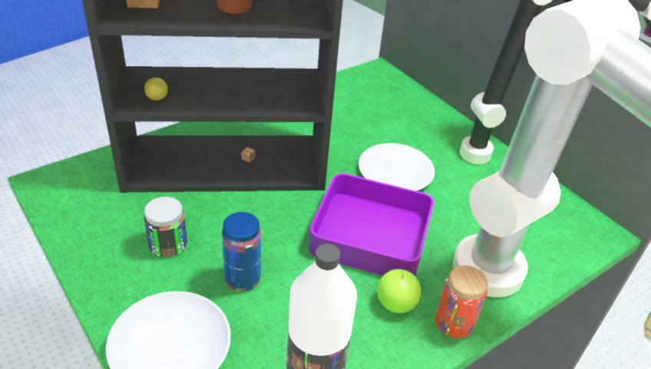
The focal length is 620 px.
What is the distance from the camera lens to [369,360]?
102.0 cm

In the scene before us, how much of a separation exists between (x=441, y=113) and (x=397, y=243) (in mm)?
487

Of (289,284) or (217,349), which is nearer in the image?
(217,349)

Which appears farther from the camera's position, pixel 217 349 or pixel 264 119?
pixel 264 119

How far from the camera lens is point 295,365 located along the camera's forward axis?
2.888ft

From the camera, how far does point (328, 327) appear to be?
0.800 m

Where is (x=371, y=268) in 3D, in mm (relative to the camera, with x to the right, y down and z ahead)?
(86, 156, 1154)

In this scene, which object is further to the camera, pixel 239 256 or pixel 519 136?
pixel 239 256

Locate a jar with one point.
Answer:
(461, 301)

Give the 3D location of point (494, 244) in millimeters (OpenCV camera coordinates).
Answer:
(295, 104, 1091)

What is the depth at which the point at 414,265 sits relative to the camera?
3.701ft

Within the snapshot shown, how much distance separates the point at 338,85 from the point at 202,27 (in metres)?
0.627

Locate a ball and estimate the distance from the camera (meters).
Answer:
(156, 88), 1.168 meters

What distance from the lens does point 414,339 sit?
1057 mm

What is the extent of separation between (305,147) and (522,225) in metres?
0.554

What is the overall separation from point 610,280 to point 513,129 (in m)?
0.398

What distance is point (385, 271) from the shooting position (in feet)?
3.768

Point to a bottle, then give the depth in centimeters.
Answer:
[321, 314], 78.7 centimeters

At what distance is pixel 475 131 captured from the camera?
1.394 meters

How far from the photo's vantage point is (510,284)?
1.119 m
